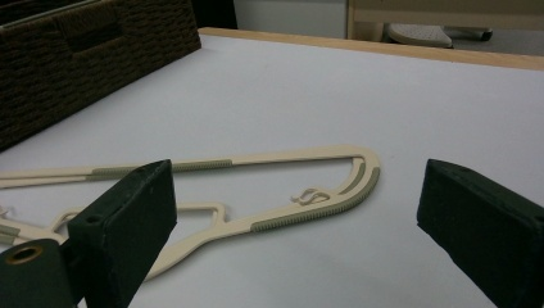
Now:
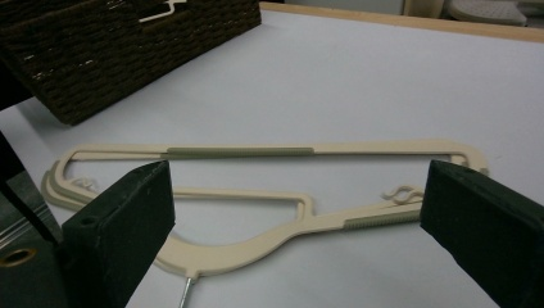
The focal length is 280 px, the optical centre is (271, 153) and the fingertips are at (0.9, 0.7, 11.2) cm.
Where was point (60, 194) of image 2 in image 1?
out of view
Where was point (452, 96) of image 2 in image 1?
[360, 107]
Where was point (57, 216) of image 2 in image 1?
out of view
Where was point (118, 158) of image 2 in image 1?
[39, 183]
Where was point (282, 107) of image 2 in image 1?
[210, 124]
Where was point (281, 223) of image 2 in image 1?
[195, 232]
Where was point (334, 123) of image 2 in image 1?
[255, 136]
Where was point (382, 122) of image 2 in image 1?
[298, 133]
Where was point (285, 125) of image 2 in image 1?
[210, 140]
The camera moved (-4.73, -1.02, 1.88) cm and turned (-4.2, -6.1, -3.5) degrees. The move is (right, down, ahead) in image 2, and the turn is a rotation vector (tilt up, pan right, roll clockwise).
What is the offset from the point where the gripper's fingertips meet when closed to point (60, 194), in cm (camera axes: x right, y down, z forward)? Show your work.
Match in image 1: out of view, so can't triangulate
Depth ≈ 26.4 cm
Right of the camera ≈ -20.1 cm
Down from the camera ≈ 3.9 cm
From the fingertips = (right, down, depth) − fingertips = (-20.1, 3.9, 26.4) − (0.9, 0.7, 11.2) = (-21.0, 3.2, 15.2) cm
Between the fingers? no
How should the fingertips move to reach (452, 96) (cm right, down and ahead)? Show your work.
Match in image 1: (360, 107)
Lens distortion: small
With the camera's turn undone = (360, 107) rotated by (4.2, 6.1, 3.5) degrees = (399, 90)
Shift in x = 399 − 452 = -53 px
Pixels from centre = 399 − 271 = 128 px
Depth = (focal length × move right − pixels from centre × move ahead) ÷ shift = (280 × (-4.73) − 128 × 1.88) ÷ (-53) = (-1324.4 − 240.64) ÷ (-53) = -1565.04 ÷ (-53) = 29.5 cm
Right of the camera ≈ 19.3 cm
Down from the camera ≈ -6.0 cm
From the fingertips = (right, down, depth) − fingertips = (19.3, -6.0, 29.5) − (0.9, 0.7, 11.2) = (18.4, -6.7, 18.3) cm
Between the fingers? no
